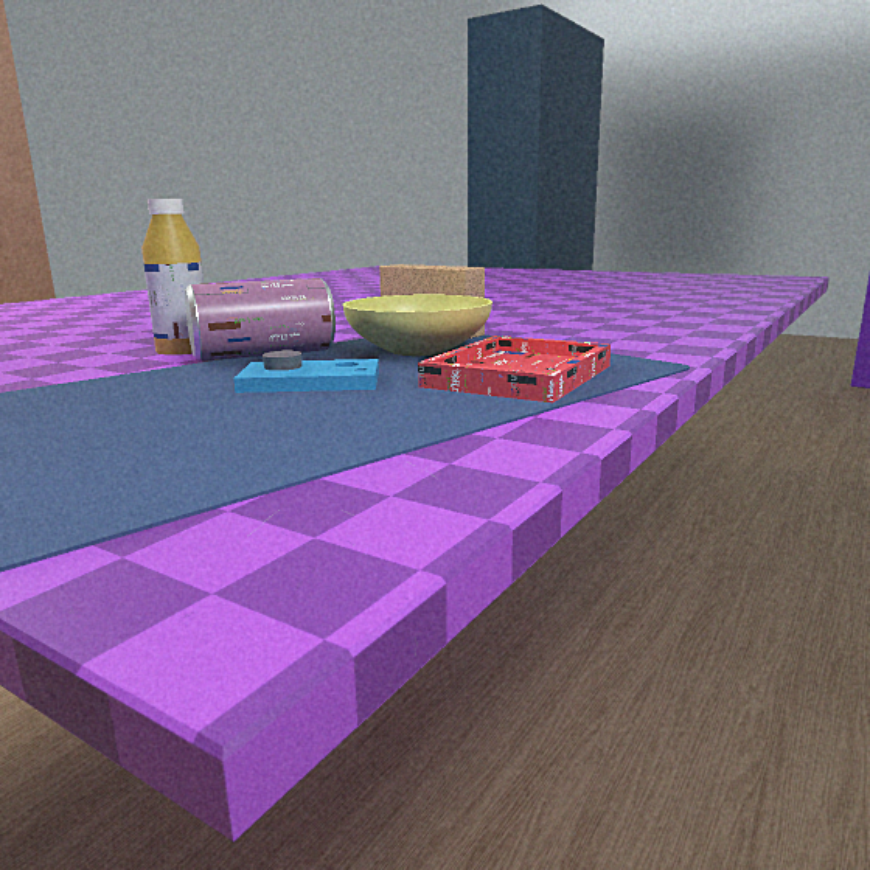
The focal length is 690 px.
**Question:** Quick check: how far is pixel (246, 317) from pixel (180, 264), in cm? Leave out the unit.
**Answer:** 10.1

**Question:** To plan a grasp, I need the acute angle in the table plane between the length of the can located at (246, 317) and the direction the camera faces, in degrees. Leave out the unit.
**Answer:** 67

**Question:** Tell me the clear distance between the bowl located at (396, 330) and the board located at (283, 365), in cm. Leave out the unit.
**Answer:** 3.8

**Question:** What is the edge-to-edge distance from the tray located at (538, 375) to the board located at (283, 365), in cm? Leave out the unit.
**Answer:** 3.1

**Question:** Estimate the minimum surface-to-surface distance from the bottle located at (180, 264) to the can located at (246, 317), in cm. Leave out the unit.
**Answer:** 1.7

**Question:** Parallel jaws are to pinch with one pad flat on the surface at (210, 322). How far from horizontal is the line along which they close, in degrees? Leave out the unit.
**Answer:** 7

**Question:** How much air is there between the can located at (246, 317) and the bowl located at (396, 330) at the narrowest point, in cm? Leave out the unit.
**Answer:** 0.8

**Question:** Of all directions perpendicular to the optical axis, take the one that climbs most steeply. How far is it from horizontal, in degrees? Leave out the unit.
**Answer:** 73

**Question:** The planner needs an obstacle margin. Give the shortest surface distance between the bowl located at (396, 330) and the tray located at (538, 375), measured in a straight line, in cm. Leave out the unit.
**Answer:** 1.5

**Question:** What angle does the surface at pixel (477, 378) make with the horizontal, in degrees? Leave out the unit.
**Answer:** 90

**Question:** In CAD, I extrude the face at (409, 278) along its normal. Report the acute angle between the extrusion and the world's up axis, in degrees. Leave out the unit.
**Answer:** 90

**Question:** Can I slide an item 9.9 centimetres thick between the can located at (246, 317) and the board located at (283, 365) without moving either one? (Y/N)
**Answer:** N

